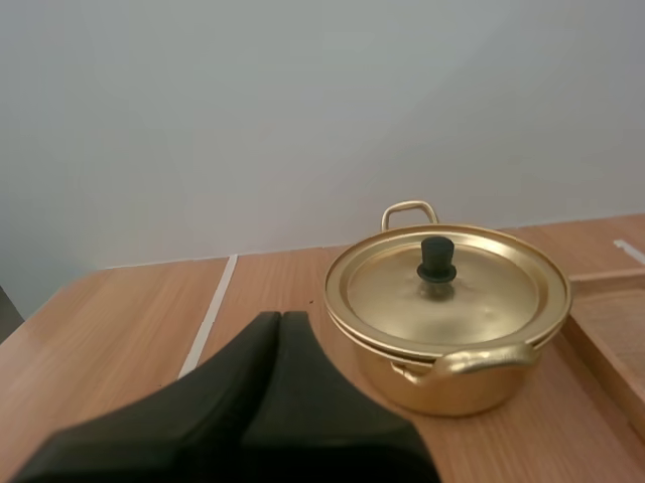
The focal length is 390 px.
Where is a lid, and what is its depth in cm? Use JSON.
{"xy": [428, 291], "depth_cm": 27.0}
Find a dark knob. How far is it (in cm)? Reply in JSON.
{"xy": [435, 269], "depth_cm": 27.7}
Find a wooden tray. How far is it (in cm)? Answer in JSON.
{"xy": [603, 329], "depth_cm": 30.7}
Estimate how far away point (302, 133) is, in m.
0.44
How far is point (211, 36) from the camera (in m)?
0.39
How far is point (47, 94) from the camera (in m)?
0.42
